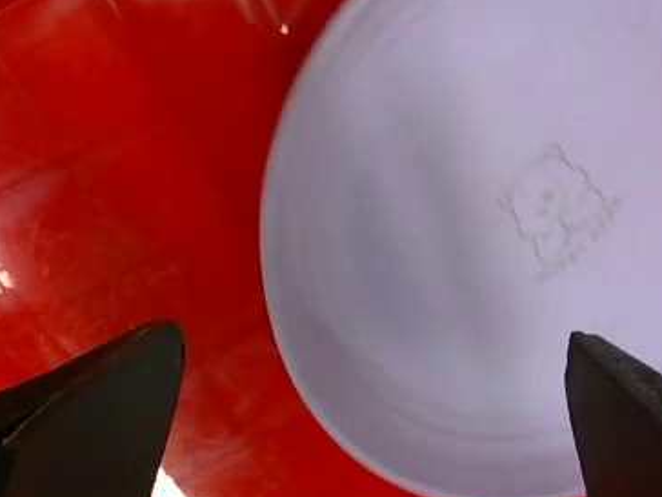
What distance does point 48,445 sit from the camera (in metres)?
0.10

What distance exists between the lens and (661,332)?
251 millimetres

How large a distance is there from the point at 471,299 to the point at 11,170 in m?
0.15

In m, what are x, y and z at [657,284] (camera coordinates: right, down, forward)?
(0.117, 0.013, 0.245)

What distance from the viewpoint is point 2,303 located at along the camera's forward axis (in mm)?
246

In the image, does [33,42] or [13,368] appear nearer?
[33,42]

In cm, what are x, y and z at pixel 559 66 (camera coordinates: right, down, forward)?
(7.0, -5.6, 21.4)

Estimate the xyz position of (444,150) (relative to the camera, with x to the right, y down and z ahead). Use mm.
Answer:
(35, -30, 216)

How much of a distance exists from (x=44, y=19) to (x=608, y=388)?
19.0 cm

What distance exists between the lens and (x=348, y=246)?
211 mm

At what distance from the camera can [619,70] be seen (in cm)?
21.8

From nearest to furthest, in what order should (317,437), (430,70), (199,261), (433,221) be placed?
(430,70) < (433,221) < (199,261) < (317,437)

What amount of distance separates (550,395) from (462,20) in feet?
0.42

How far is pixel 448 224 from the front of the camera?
225 mm

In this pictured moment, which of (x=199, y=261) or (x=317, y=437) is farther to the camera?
(x=317, y=437)

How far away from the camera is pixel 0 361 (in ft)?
0.83

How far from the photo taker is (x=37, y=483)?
9.6 centimetres

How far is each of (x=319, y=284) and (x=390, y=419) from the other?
5.0 cm

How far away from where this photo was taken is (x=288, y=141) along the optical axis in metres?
0.19

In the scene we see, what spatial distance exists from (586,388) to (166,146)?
15.8 centimetres

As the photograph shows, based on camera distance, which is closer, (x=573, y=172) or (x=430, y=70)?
(x=430, y=70)

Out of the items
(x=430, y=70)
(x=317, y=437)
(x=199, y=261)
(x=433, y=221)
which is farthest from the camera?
(x=317, y=437)

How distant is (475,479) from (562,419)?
39 millimetres
